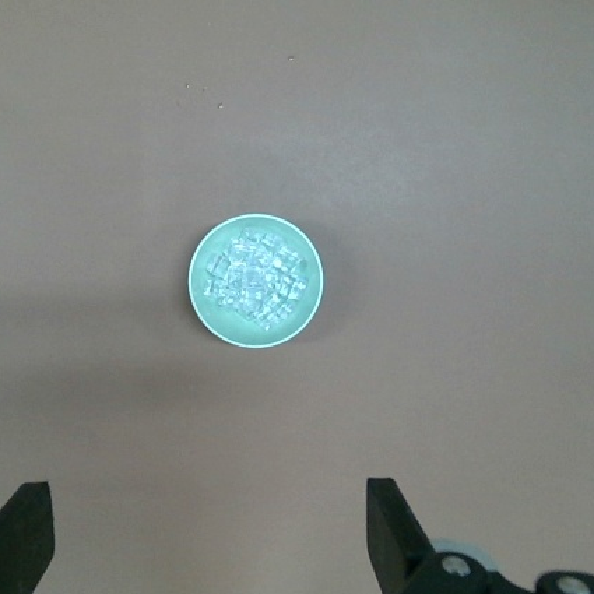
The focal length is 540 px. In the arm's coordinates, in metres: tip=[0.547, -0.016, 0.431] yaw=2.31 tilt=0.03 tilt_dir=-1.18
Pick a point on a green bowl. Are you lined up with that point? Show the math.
Green bowl: at (234, 329)
Where the gripper would land: (241, 308)
Offset right in the picture ≈ -0.008 m
Offset up in the picture ≈ -0.021 m
Picture right, in the arm's axes = (cos(yaw), sin(yaw)) = (cos(2.31), sin(2.31)) = (-0.674, 0.739)
Picture up, in the arm's axes = (-sin(yaw), cos(yaw)) = (-0.739, -0.674)
Move = offset right × picture right + offset up × picture up = -0.008 × (-0.674, 0.739) + (-0.021) × (-0.739, -0.674) = (0.021, 0.008) m
New position = tip + move = (0.547, -0.016) + (0.021, 0.008) = (0.568, -0.008) m
Distance to move = √(0.021² + 0.008²) = 0.022 m
Lined up (within 0.02 m)? 0.022 ≥ 0.02, so no
